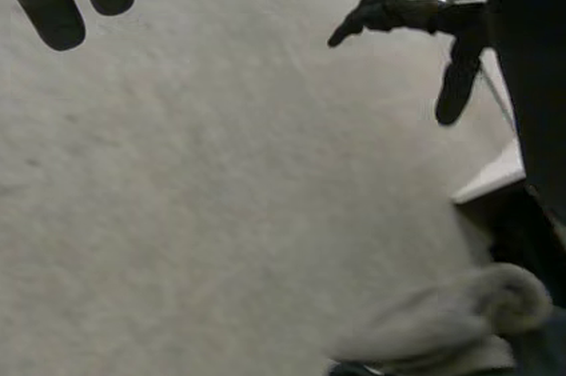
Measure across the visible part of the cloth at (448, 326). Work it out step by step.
True size ≈ 24.5 cm
Edges: (330, 350), (552, 306)
Size in the image = √((552 - 330)² + (350 - 306)²) = 226 px
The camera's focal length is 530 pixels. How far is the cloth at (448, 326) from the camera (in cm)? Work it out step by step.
Depth = focal length · true size / size in the image = 530 · 24.5 / 226 = 57.5 cm
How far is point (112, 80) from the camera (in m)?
0.920
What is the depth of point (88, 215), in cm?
78.0
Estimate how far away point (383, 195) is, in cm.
140.4
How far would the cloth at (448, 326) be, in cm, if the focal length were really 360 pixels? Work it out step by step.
Depth = focal length · true size / size in the image = 360 · 24.5 / 226 = 39.0 cm
